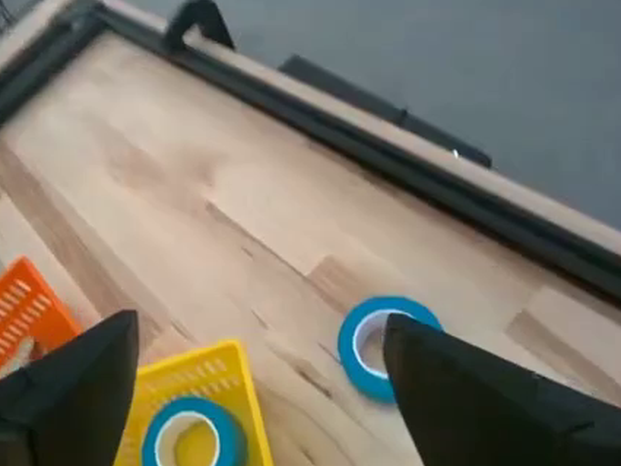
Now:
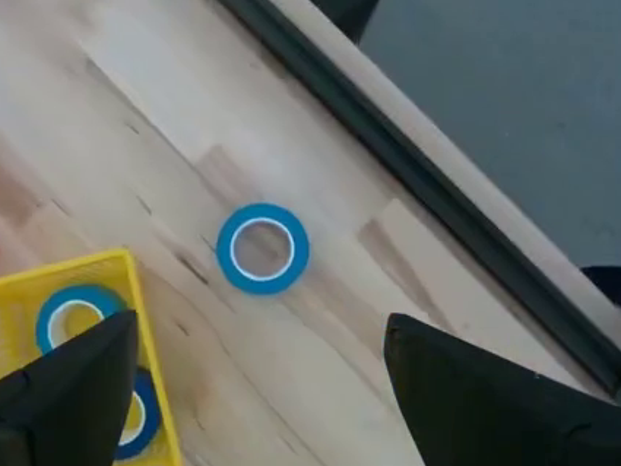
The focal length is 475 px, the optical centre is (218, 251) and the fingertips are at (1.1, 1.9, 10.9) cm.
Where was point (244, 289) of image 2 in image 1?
[374, 397]
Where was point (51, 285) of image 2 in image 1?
[163, 399]
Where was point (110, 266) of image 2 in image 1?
[223, 368]
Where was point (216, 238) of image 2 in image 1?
[336, 339]
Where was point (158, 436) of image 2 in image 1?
out of view
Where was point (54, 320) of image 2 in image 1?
[163, 438]
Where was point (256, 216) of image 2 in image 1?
[376, 307]
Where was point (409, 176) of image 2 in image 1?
[566, 258]
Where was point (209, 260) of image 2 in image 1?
[330, 369]
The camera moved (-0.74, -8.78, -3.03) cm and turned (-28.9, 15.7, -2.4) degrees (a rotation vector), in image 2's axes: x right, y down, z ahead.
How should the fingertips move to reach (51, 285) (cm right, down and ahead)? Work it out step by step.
Match in image 1: (163, 399)
Lens distortion: small
Without the rotation = (163, 399) rotated by (28.9, -15.7, 2.4) degrees = (22, 148)
Shift in y = 148 − 285 = -137 px
Pixels from centre = 148 − 251 = -103 px
Depth = (focal length × move down − pixels from centre × move ahead) / shift = (475 × (-8.78) − (-103) × (-3.03)) / (-137) = (-4170.5 − 312.09) / (-137) = -4482.59 / (-137) = 32.7 cm
Right of the camera = (x − centre x) × depth / focal length = (51 − 218) × 32.7 / 475 = -11.5 cm
Down from the camera = (y − centre y) × depth / focal length = (285 − 251) × 32.7 / 475 = 2.3 cm
Offset = (right, down, depth) − fingertips = (-11.5, 2.3, 32.7) − (1.1, 1.9, 10.9) = (-12.6, 0.4, 21.8) cm
Between the fingers? no
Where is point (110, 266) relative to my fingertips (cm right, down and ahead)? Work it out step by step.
Match in image 1: (223, 368)
Lens distortion: small
Without the rotation = (223, 368) rotated by (28.9, -15.7, 2.4) degrees = (87, 119)
Shift in y = 119 − 266 = -147 px
Pixels from centre = 119 − 251 = -132 px
Depth = (focal length × move down − pixels from centre × move ahead) / shift = (475 × (-8.78) − (-132) × (-3.03)) / (-147) = (-4170.5 − 399.96) / (-147) = -4570.46 / (-147) = 31.1 cm
Right of the camera = (x − centre x) × depth / focal length = (110 − 218) × 31.1 / 475 = -7.1 cm
Down from the camera = (y − centre y) × depth / focal length = (266 − 251) × 31.1 / 475 = 1.0 cm
Offset = (right, down, depth) − fingertips = (-7.1, 1.0, 31.1) − (1.1, 1.9, 10.9) = (-8.2, -0.9, 20.2) cm
Between the fingers? no
